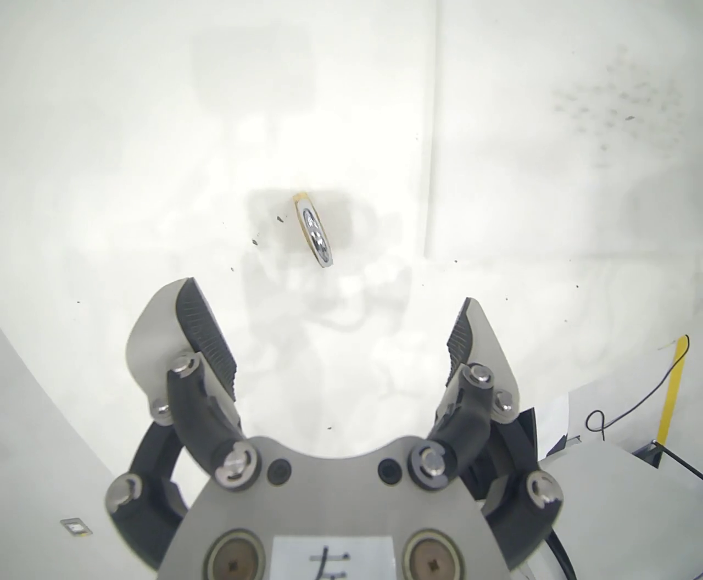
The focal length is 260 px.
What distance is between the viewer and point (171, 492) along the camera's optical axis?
0.220ft

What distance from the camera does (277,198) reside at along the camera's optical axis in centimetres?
17.1

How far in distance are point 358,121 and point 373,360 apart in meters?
0.176

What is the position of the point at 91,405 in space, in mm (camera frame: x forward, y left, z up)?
(203, 207, -95)

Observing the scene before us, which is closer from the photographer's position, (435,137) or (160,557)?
(160,557)

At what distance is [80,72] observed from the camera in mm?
134

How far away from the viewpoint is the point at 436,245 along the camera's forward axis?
0.194m

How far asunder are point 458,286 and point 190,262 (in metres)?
0.200

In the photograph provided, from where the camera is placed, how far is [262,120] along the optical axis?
156 millimetres

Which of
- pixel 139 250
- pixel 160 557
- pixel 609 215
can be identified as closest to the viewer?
pixel 160 557

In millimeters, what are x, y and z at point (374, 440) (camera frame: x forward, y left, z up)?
(250, -32, -146)

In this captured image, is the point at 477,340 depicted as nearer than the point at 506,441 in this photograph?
No

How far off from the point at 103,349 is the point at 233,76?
8.28 inches

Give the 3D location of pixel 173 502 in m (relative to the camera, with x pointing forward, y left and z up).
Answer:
(0.064, 0.044, -0.056)

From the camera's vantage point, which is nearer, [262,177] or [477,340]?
[477,340]

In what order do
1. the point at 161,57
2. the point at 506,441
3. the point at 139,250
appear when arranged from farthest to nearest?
the point at 139,250 → the point at 161,57 → the point at 506,441

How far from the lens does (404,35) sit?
0.149 metres

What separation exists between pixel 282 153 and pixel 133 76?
0.310 feet

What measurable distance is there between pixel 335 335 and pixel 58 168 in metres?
0.212

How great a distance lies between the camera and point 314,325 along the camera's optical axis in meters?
0.204

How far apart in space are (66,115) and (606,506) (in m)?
0.628

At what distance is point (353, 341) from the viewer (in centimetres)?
21.2

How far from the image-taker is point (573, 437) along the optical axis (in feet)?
4.128
